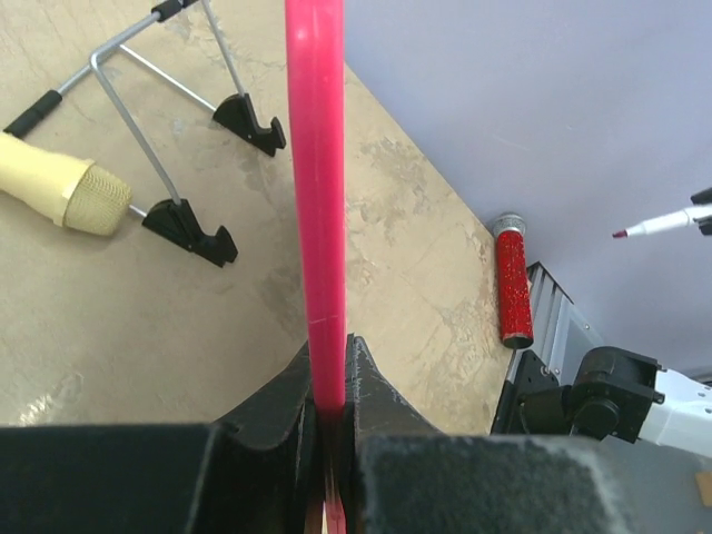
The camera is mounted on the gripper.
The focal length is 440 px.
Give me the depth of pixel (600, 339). 75.4 centimetres
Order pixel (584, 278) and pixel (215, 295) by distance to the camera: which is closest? pixel (215, 295)
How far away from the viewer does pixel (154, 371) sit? 29.9 centimetres
